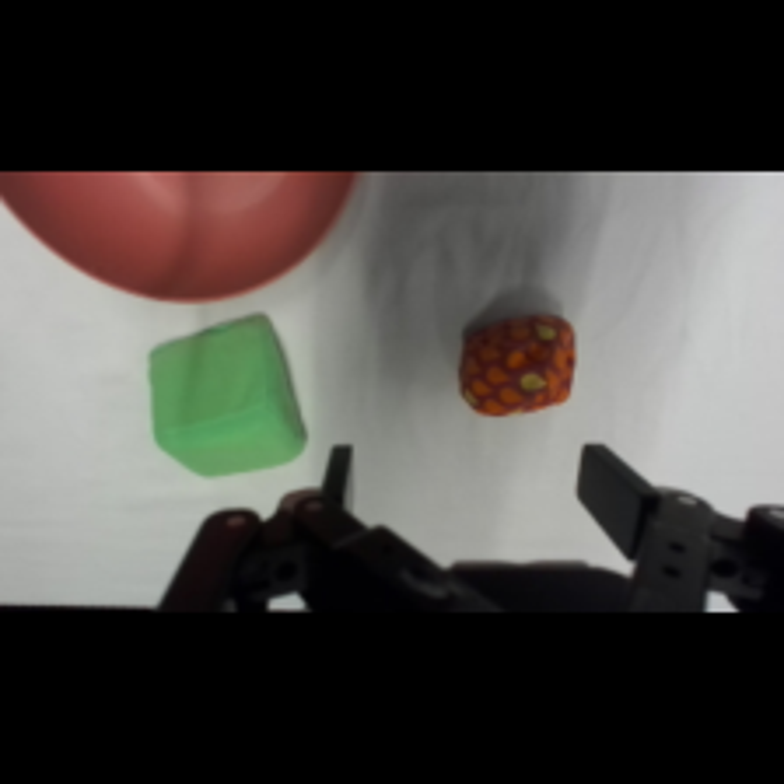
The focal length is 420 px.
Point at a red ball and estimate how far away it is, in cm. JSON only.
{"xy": [519, 365], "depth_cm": 23.4}
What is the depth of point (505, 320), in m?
0.273
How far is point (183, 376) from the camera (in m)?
0.259
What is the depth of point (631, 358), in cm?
28.6
